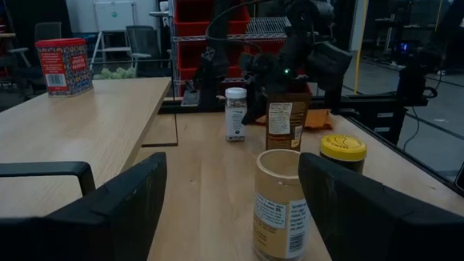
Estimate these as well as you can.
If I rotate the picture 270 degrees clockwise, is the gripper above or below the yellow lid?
Below

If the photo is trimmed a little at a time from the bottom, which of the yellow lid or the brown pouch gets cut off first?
The yellow lid

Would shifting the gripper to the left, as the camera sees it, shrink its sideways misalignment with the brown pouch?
No

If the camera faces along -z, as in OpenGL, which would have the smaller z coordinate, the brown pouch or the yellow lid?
The brown pouch

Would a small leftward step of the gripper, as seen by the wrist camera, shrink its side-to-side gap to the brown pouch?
No

